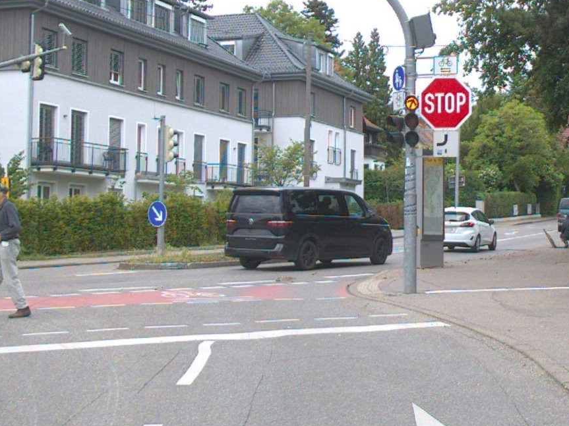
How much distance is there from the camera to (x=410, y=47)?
1783cm

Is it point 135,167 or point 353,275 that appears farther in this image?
point 135,167

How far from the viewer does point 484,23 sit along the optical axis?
28738mm

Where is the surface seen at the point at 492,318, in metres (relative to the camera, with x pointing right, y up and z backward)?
(2.58, -1.25, -13.09)

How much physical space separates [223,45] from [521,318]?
51.0 meters

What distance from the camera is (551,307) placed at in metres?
14.2

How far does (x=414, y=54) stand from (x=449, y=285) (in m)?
3.86

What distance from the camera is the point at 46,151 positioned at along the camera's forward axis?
150ft

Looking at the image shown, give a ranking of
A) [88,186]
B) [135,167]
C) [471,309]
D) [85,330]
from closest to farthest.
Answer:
[85,330] → [471,309] → [88,186] → [135,167]

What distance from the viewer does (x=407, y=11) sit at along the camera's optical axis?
17.8 meters

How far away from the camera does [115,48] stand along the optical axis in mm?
50368

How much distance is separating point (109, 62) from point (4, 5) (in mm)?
6067

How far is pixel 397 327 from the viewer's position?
40.9 ft

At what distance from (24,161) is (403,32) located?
95.7 ft

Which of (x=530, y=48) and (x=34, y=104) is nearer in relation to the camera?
(x=530, y=48)

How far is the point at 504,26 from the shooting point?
28525 mm

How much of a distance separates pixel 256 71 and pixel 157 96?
34.1ft

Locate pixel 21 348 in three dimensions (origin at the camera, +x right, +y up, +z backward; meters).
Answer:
(-2.59, -1.28, -11.07)

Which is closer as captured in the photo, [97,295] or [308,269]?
[97,295]

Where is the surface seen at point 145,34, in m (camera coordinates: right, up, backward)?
(-6.53, 8.07, -51.42)

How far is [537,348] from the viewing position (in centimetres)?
1002

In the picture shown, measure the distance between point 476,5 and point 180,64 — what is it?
28.8m

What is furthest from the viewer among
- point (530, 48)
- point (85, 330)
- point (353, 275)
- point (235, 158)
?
point (235, 158)
